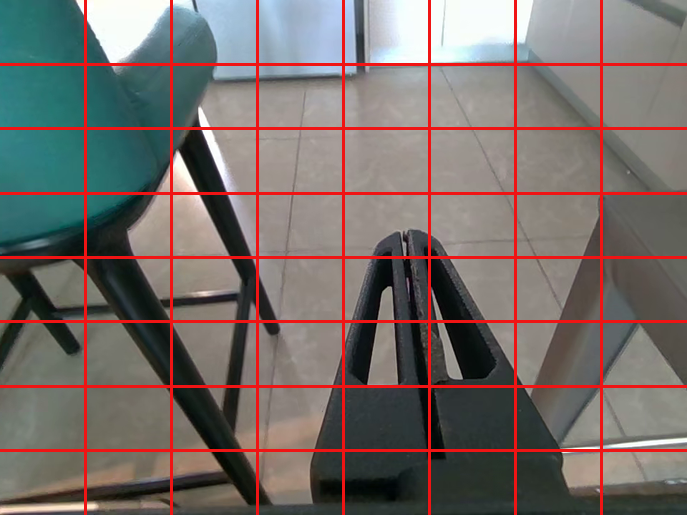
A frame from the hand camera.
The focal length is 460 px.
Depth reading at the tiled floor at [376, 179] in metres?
The camera is 1.40 metres from the tiled floor at [376, 179].
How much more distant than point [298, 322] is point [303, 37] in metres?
Point [303, 37] is 0.90 metres farther back.
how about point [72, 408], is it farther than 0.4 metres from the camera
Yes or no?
Yes.
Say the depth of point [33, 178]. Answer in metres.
The camera is 0.29 metres from point [33, 178].
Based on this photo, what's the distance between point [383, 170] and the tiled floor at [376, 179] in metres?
Roughly 0.05 metres in a straight line.
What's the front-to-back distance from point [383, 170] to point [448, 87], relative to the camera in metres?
Around 0.46 metres, I think.
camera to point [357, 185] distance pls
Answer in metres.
Around 1.38 metres.
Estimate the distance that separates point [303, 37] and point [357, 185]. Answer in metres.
That's roughly 0.88 metres.
